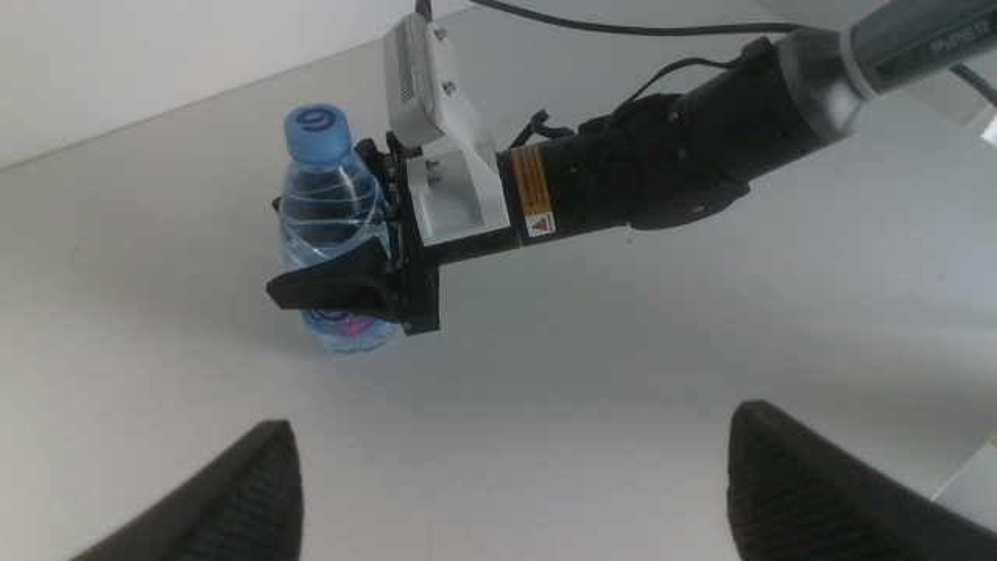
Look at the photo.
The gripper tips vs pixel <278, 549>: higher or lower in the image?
The gripper tips are higher in the image.
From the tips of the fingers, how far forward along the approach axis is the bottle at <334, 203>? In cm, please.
Something like 27.3 cm.
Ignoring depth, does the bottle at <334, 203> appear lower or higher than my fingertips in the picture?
The bottle at <334, 203> is higher in the picture.
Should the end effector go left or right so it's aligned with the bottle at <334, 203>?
For the bottle at <334, 203>, it's left.
